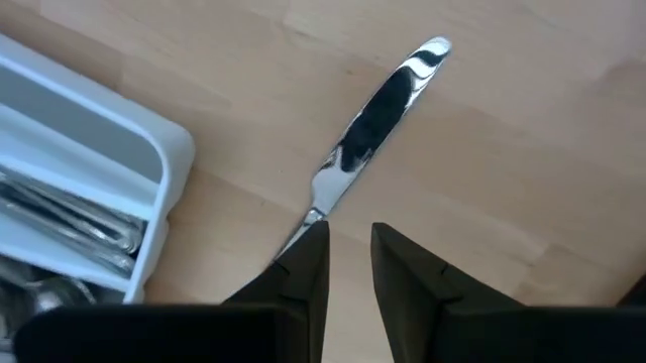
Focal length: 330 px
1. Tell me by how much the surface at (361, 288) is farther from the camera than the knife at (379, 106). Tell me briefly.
Just about 4 cm.
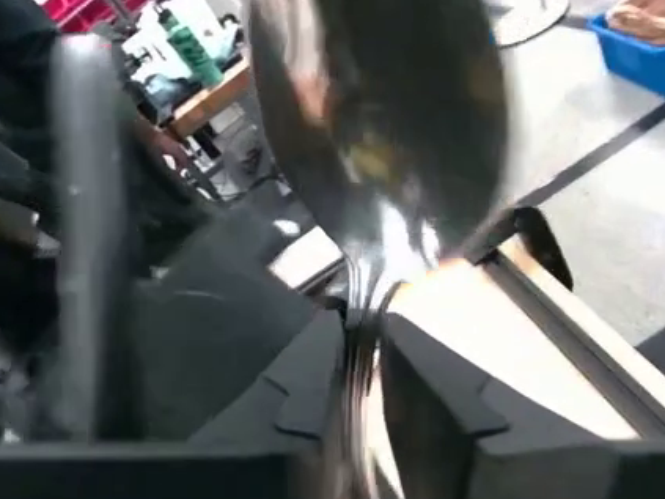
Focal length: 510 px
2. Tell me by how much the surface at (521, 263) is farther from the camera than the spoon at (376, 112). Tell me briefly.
Just about 37 cm.
